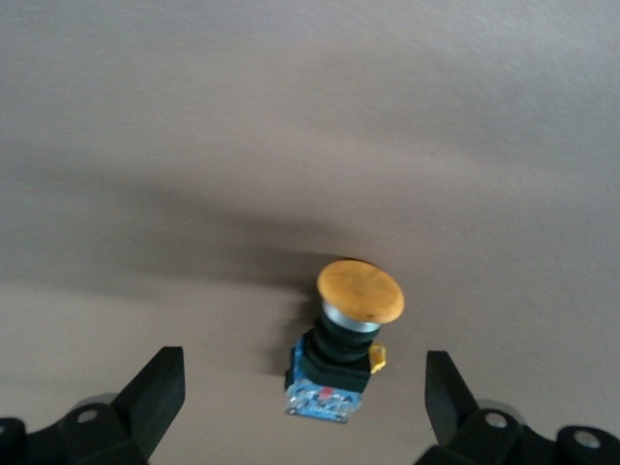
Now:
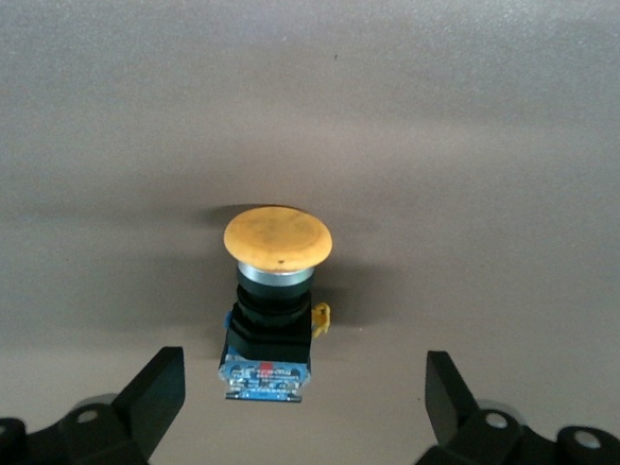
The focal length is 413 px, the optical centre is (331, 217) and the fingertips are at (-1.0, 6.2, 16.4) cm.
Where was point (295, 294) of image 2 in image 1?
[365, 339]
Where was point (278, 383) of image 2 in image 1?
[332, 405]
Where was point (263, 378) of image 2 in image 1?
[322, 400]
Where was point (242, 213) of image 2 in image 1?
[332, 265]
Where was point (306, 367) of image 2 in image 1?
[358, 396]
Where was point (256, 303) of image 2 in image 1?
[332, 339]
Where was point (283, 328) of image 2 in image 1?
[349, 363]
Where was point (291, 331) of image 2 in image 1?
[354, 366]
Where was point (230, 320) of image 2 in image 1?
[305, 348]
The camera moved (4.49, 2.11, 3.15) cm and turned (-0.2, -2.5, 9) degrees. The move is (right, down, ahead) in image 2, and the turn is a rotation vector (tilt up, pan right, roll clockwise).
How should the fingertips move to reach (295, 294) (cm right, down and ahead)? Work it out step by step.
Match in image 1: (365, 339)
Lens distortion: small
With the camera's turn undone = (365, 339) rotated by (0.2, 2.5, -9) degrees = (402, 330)
Disparity in x = 402 − 295 = 107 px
Pixels from centre = 402 − 331 = 71 px
Depth = (focal length × move right − pixels from centre × move ahead) / disparity = (413 × 4.49 − 71 × 3.15) / 107 = (1854.37 − 223.65) / 107 = 1630.72 / 107 = 15.2 cm
Right of the camera = (x − centre x) × depth / focal length = (295 − 331) × 15.2 / 413 = -1.3 cm
Down from the camera = (y − centre y) × depth / focal length = (294 − 217) × 15.2 / 413 = 2.8 cm
From the fingertips = (right, down, depth) − fingertips = (-1.3, 2.8, 15.2) − (-1.0, 6.2, 16.4) = (-0.3, -3.4, -1.2) cm
Is that point where the fingertips would close? no
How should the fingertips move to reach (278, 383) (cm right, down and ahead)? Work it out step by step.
Match in image 1: (332, 405)
Lens distortion: small
With the camera's turn undone = (332, 405) rotated by (0.2, 2.5, -9) degrees = (379, 400)
Disparity in x = 379 − 278 = 101 px
Pixels from centre = 379 − 331 = 48 px
Depth = (focal length × move right − pixels from centre × move ahead) / disparity = (413 × 4.49 − 48 × 3.15) / 101 = (1854.37 − 151.2) / 101 = 1703.17 / 101 = 16.9 cm
Right of the camera = (x − centre x) × depth / focal length = (278 − 331) × 16.9 / 413 = -2.2 cm
Down from the camera = (y − centre y) × depth / focal length = (383 − 217) × 16.9 / 413 = 6.8 cm
From the fingertips = (right, down, depth) − fingertips = (-2.2, 6.8, 16.9) − (-1.0, 6.2, 16.4) = (-1.2, 0.6, 0.5) cm
Is that point where the fingertips would close? yes
